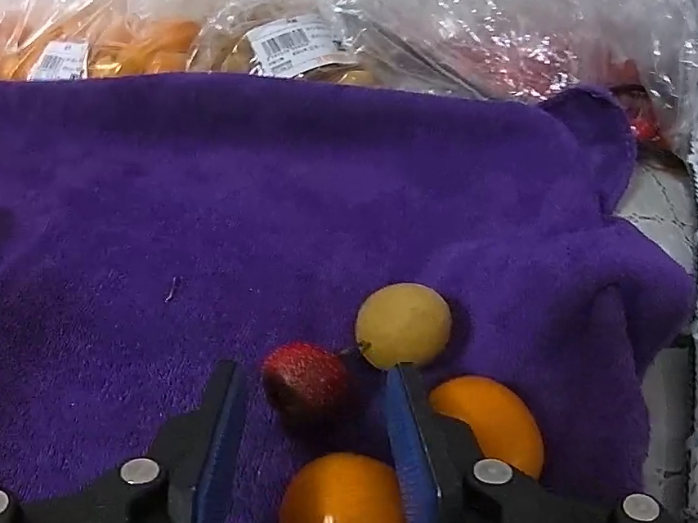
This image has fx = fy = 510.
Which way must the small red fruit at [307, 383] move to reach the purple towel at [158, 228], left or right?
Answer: left
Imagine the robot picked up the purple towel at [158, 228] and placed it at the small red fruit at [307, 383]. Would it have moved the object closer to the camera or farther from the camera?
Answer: closer
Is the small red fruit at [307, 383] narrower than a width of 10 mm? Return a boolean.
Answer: false
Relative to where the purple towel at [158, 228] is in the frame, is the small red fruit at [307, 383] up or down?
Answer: down
